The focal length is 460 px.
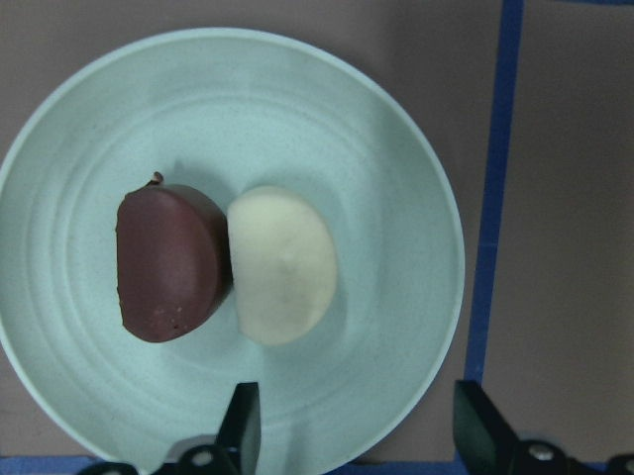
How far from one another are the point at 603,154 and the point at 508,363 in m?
0.11

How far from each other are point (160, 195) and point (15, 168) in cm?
6.1

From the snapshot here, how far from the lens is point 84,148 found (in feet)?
0.64

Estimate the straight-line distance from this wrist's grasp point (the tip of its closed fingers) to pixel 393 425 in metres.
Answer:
0.06

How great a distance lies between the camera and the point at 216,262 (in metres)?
0.18

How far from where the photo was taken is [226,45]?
179 mm

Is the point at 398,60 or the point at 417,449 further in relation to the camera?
the point at 417,449

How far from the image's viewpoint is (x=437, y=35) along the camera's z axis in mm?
203

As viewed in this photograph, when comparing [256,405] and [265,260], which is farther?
[265,260]

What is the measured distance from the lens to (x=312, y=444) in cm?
21.7

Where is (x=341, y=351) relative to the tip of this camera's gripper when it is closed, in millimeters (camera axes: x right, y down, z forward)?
(-2, -3, 62)

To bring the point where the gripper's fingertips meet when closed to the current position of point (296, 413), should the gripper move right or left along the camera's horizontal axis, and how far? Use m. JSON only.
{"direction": "left", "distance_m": 0.024}

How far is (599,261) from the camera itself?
225 mm

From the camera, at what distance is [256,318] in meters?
0.18

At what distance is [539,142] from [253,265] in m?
0.14

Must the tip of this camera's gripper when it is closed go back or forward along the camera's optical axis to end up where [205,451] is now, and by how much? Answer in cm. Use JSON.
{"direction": "back", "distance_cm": 5.2}

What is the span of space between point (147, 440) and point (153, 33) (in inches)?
7.26

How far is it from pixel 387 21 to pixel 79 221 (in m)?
0.16

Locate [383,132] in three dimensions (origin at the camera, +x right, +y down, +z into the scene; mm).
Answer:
(26, -44, 193)

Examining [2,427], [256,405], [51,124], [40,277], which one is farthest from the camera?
[2,427]

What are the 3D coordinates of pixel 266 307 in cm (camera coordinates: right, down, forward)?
(-2.2, 2.8, 18.4)

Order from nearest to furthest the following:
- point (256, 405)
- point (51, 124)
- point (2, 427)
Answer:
point (256, 405)
point (51, 124)
point (2, 427)

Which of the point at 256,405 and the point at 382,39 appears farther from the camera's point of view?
the point at 382,39

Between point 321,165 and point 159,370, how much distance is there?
12.4 centimetres

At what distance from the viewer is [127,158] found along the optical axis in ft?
0.66

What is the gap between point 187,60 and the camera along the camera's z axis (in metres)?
0.18

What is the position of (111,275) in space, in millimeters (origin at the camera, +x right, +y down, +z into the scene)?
(-97, 18, 211)
